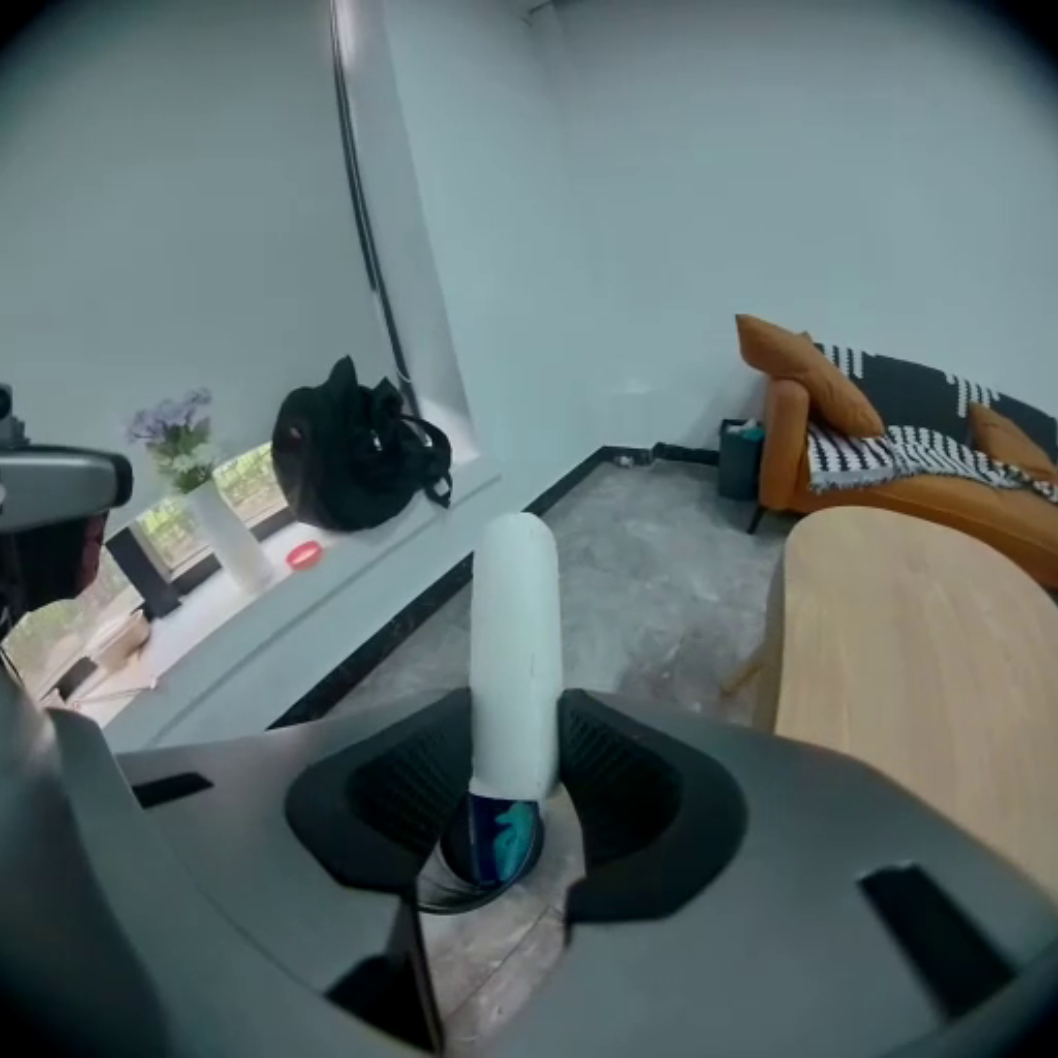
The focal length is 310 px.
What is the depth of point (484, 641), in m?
0.107
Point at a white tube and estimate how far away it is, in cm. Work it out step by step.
Pixel: (517, 594)
Edges: (472, 657), (561, 657)
Size in the image = 561 - 472 = 89 px
True size ≈ 3.1 cm
Distance = focal length * true size / size in the image = 310 * 3.1 / 89 = 10.8 cm
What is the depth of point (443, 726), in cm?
8.3
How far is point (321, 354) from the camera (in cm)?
70.7
